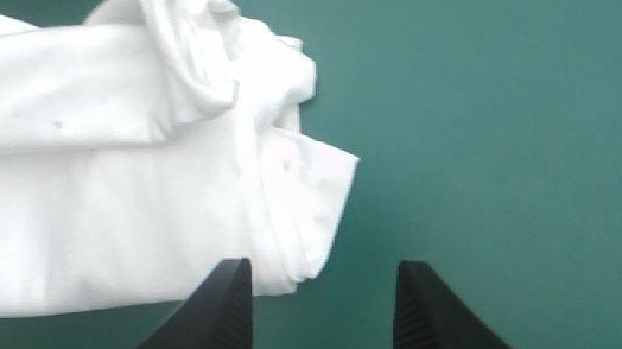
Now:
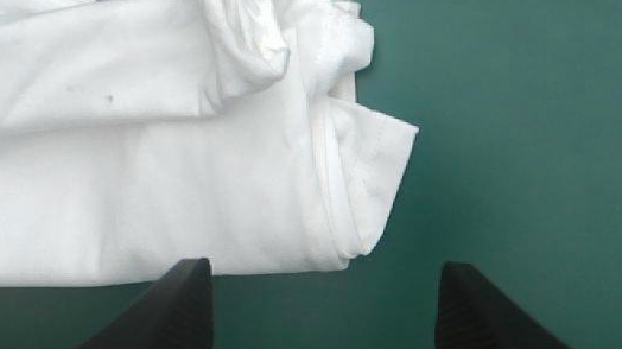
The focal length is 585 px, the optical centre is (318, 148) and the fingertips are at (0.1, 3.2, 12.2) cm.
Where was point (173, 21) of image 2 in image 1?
[123, 50]
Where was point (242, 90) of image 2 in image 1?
[194, 118]
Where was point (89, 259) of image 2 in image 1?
[35, 288]
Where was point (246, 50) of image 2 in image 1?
[197, 79]
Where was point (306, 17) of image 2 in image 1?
[252, 50]
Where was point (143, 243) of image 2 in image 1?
[92, 271]
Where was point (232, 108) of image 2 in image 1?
[184, 136]
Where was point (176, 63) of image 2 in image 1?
[126, 91]
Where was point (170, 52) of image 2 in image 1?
[120, 80]
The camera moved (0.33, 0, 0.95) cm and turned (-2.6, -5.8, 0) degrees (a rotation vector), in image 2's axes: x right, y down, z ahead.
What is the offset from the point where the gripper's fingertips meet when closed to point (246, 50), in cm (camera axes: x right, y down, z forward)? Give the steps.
In image 1: (197, 79)
Lens distortion: small, but the shift is too small to rely on once the turn is undone
Estimated depth ≈ 19.1 cm
Right of the camera = (x − centre x) × depth / focal length = (246 − 318) × 19.1 / 585 = -2.4 cm
Down from the camera = (y − centre y) × depth / focal length = (50 − 148) × 19.1 / 585 = -3.2 cm
Offset = (right, down, depth) − fingertips = (-2.4, -3.2, 19.1) − (0.1, 3.2, 12.2) = (-2.5, -6.4, 6.9) cm
Between the fingers? no
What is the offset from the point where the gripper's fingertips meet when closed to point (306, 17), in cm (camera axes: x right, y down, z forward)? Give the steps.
In image 1: (252, 50)
Lens distortion: small
Without the rotation = (252, 50) rotated by (2.6, 5.8, 0) degrees = (311, 23)
Shift in y = 23 − 17 = 6 px, too small to triangulate
Estimated depth ≈ 22.9 cm
Right of the camera = (x − centre x) × depth / focal length = (306 − 318) × 22.9 / 585 = -0.5 cm
Down from the camera = (y − centre y) × depth / focal length = (17 − 148) × 22.9 / 585 = -5.1 cm
Offset = (right, down, depth) − fingertips = (-0.5, -5.1, 22.9) − (0.1, 3.2, 12.2) = (-0.6, -8.3, 10.7) cm
Between the fingers? no
